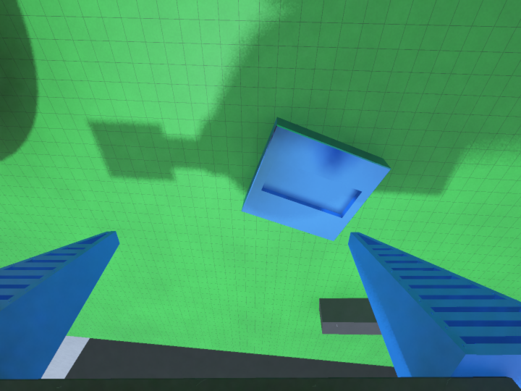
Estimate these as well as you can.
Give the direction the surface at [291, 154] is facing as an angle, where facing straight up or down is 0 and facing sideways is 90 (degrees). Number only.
0
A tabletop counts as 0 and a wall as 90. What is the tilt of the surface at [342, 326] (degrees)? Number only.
0
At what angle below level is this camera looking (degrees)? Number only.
55
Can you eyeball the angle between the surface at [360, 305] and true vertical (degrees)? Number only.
0
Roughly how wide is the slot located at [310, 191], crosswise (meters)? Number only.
0.02
